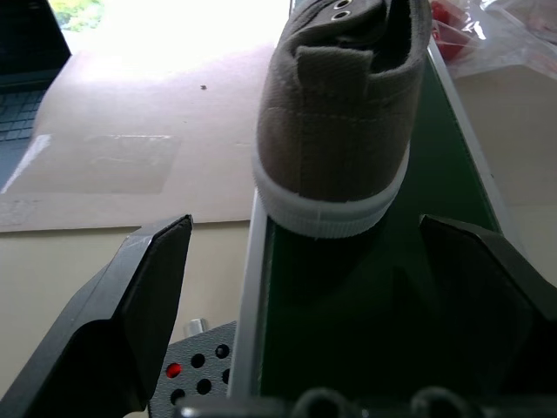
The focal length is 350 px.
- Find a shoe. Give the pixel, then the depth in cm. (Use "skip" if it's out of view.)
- (339, 114), 8cm
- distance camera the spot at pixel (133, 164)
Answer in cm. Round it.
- 22cm
